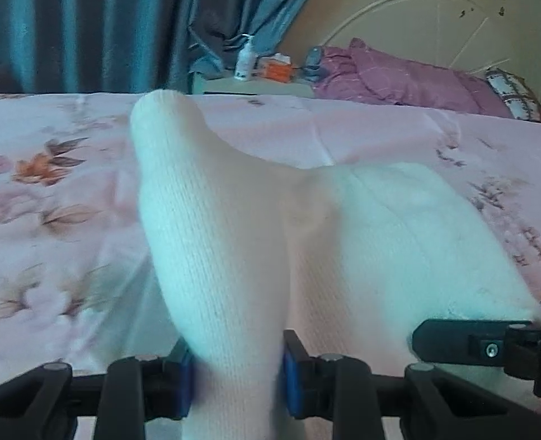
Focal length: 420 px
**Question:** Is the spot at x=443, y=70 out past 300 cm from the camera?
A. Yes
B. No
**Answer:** B

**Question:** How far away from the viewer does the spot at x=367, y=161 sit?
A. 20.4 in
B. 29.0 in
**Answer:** A

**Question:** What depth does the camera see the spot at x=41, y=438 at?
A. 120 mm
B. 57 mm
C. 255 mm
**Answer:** B

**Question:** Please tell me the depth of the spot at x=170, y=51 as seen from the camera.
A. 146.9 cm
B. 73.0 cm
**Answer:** A

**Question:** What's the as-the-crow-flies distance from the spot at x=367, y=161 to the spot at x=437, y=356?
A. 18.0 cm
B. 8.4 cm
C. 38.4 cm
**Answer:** C

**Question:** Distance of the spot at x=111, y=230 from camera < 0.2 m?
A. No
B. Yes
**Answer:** A

